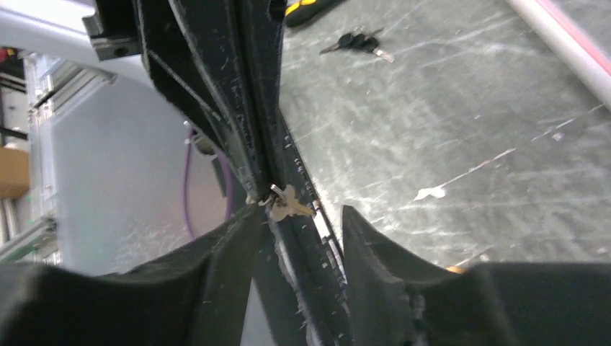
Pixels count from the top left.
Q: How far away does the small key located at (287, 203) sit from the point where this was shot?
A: 15.5 cm or so.
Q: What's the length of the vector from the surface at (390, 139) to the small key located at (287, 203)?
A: approx 25.5 cm
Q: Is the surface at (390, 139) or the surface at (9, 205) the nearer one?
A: The surface at (390, 139) is closer.
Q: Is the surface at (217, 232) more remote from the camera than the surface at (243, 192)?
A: no
